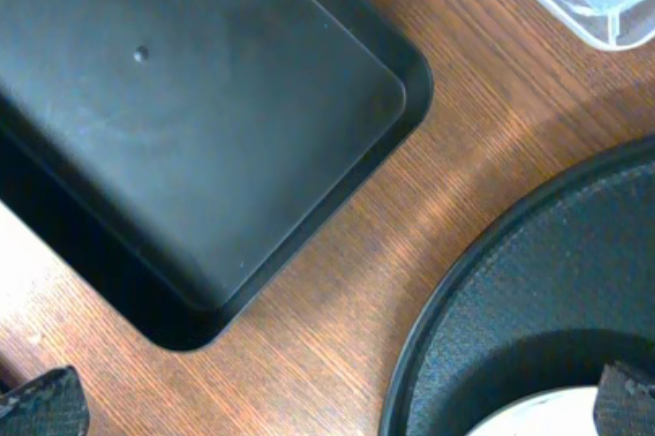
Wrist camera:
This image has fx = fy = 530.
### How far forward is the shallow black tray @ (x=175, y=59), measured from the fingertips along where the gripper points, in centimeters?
about 21.5 cm

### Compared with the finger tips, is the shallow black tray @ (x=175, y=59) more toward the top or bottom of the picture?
top

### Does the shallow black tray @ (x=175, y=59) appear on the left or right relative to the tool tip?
left

